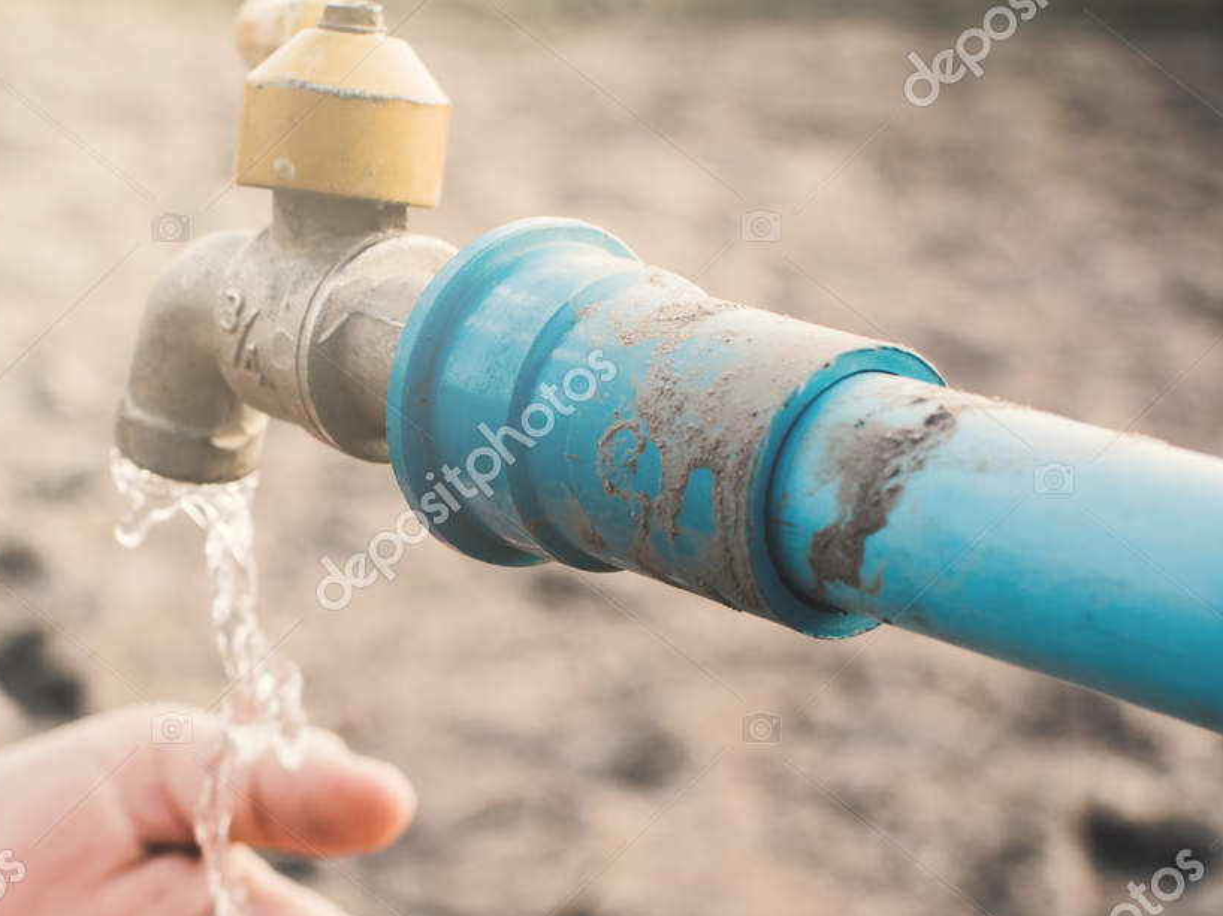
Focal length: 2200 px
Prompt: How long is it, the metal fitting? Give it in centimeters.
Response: 9.0 cm

